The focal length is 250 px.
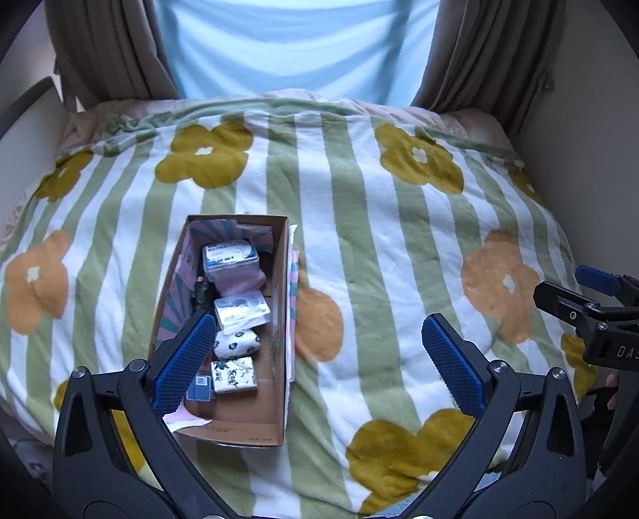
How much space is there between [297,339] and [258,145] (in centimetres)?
48.5

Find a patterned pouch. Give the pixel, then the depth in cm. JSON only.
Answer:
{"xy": [236, 345], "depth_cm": 33.8}

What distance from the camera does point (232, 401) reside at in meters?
0.314

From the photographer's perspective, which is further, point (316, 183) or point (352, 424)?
point (316, 183)

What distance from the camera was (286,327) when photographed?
29.6 centimetres

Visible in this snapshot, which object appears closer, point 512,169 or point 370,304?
point 370,304

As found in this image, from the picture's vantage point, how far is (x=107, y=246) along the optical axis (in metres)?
0.415

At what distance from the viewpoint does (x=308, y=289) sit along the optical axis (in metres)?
0.432

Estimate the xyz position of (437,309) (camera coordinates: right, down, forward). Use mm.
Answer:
(231, 104, 427)

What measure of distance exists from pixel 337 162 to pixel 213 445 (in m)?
0.631

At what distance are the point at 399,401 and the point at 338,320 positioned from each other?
0.585 ft

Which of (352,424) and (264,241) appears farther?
(264,241)

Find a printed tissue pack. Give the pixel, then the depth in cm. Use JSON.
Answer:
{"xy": [234, 374], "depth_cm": 32.0}

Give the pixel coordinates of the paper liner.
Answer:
(187, 420)

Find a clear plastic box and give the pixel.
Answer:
(241, 311)

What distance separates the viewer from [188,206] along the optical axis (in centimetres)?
48.4

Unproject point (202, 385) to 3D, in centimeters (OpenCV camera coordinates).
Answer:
(-17.4, 19.6, 30.5)

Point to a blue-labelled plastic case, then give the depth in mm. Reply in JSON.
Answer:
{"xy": [231, 257], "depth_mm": 392}

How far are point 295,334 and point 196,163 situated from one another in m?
0.473

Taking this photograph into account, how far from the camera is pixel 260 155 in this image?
560 mm

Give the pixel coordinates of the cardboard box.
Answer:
(279,327)

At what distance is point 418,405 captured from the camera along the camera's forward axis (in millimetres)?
331

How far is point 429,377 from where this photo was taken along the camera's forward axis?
357 millimetres
